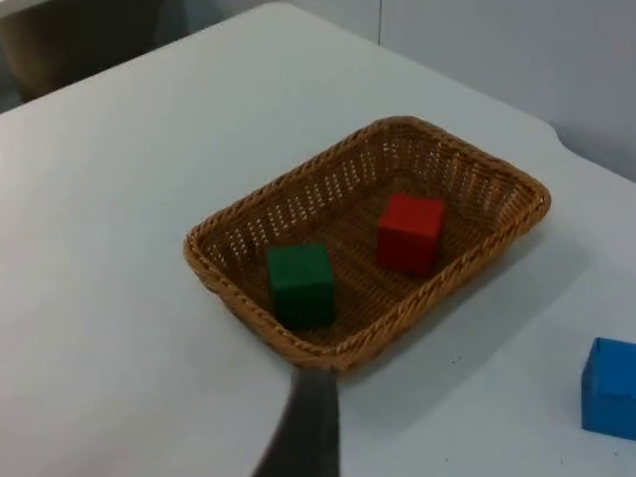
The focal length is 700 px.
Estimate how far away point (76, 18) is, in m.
1.464
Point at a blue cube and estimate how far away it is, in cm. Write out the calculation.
Position in the image: (617, 368)
Edge pixels: (614, 340), (614, 436)
Size in the image = 436 − 340 = 96 px
Physical size ≈ 6.9 cm
Distance = focal length × physical size / size in the image = 700 × 6.9 / 96 = 50.3 cm
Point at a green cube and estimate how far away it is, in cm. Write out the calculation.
Position in the image: (300, 270)
Edge pixels: (297, 245), (308, 327)
Size in the image = √((308 − 297)² + (327 − 245)²) = 83 px
Physical size ≈ 6.9 cm
Distance = focal length × physical size / size in the image = 700 × 6.9 / 83 = 58.2 cm
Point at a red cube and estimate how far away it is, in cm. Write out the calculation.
Position in the image: (410, 227)
Edge pixels: (401, 271), (415, 197)
Size in the image = √((415 − 401)² + (271 − 197)²) = 75 px
Physical size ≈ 6.6 cm
Distance = focal length × physical size / size in the image = 700 × 6.6 / 75 = 61.6 cm
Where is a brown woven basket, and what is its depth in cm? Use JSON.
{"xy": [328, 201], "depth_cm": 68.5}
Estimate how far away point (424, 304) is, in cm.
53.1
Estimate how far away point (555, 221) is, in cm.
68.4
